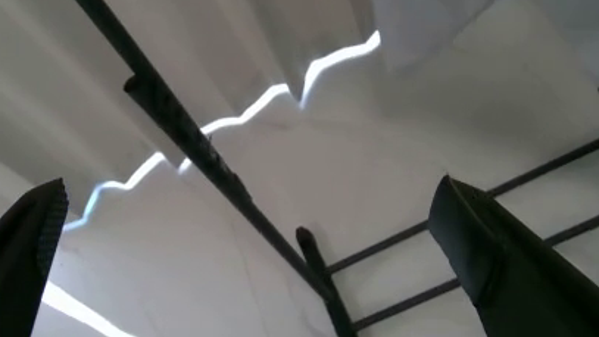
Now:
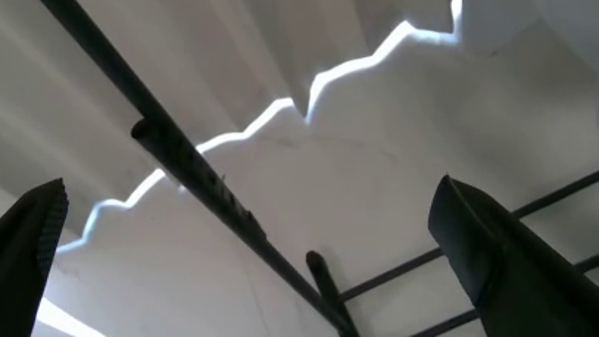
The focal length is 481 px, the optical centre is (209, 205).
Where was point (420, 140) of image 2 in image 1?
[408, 123]
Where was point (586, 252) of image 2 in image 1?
[560, 227]
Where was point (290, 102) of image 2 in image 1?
[286, 88]
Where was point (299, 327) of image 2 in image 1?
[288, 299]
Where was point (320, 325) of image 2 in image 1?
[307, 297]
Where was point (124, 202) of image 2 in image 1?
[124, 184]
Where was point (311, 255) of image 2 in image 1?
[300, 230]
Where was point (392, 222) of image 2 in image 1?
[379, 201]
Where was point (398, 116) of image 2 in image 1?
[387, 101]
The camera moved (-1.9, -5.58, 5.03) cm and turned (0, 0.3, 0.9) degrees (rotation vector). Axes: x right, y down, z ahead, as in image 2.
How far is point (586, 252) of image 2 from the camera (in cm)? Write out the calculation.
In image 1: (560, 227)
Lens distortion: small
Corrected for the turn = (560, 227) rotated by (0, -0.3, -0.9) degrees = (556, 221)
Disparity in y = 221 - 252 = -31 px
Pixels from centre = 221 - 205 = 16 px
Depth = (focal length * move down - pixels from centre * move ahead) / disparity = (481 * (-5.58) - 16 * 5.03) / (-31) = (-2683.98 - 80.48) / (-31) = -2764.46 / (-31) = 89.2 cm
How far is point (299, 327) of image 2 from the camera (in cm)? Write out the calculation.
In image 1: (288, 299)
Lens distortion: small
Corrected for the turn = (288, 299) rotated by (0, -0.3, -0.9) degrees = (287, 298)
Disparity in y = 298 - 327 = -29 px
Pixels from centre = 298 - 205 = 93 px
Depth = (focal length * move down - pixels from centre * move ahead) / disparity = (481 * (-5.58) - 93 * 5.03) / (-29) = (-2683.98 - 467.79) / (-29) = -3151.77 / (-29) = 108.7 cm
